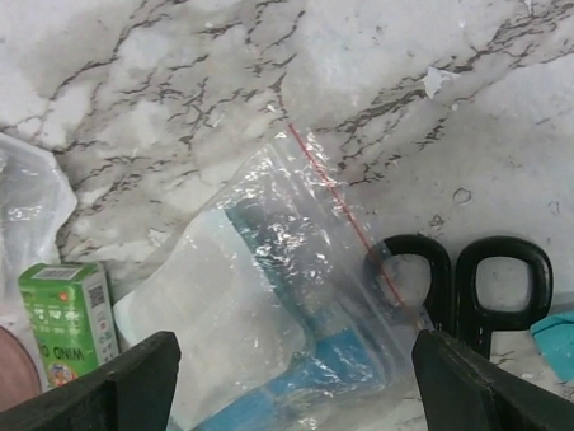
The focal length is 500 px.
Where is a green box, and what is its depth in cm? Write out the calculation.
Position in the image: (67, 301)
Edge pixels: (33, 329), (111, 305)
Apparent span = √((111 − 33)² + (329 − 305)²) = 82 px
True span ≈ 3.5 cm
Depth = focal length × true span ÷ apparent span = 500 × 3.5 ÷ 82 = 21.3 cm
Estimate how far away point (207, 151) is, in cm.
18.7
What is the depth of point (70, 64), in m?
0.192
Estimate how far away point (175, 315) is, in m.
0.200
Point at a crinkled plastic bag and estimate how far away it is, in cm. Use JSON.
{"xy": [293, 341], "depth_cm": 17.3}
